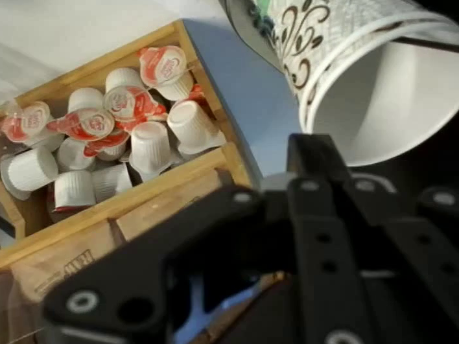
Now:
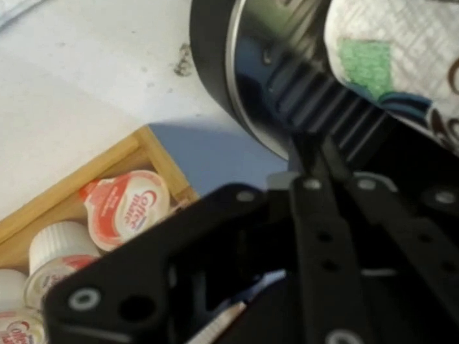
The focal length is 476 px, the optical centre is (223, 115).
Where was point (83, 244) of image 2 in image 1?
[136, 81]
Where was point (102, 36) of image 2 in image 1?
out of view
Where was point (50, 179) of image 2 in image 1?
[121, 42]
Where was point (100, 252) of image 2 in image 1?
[144, 87]
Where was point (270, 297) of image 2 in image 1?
on the gripper
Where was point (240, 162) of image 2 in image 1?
[237, 50]
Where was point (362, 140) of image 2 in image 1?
hidden
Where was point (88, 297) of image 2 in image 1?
on the gripper
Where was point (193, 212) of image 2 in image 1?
on the gripper
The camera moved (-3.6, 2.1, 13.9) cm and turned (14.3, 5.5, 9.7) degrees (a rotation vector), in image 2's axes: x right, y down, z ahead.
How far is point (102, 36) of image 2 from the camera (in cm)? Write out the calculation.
In image 1: out of view, so can't triangulate
Depth by eye ~ 18.7 cm
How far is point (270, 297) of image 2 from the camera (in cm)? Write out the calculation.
In image 1: it moves with the camera, so can't triangulate
Depth by eye ~ 8.9 cm
